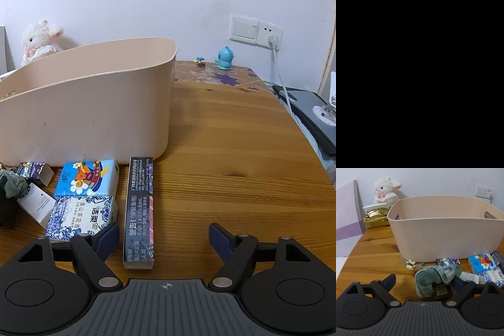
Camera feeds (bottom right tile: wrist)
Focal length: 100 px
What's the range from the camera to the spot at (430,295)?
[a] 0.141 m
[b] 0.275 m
[a] 0.141 m

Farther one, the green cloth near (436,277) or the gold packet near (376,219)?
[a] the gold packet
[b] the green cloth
[a] the gold packet

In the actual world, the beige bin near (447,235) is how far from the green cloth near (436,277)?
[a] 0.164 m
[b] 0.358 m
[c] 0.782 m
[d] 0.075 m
[d] 0.075 m

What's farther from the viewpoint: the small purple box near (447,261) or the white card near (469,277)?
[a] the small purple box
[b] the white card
[a] the small purple box

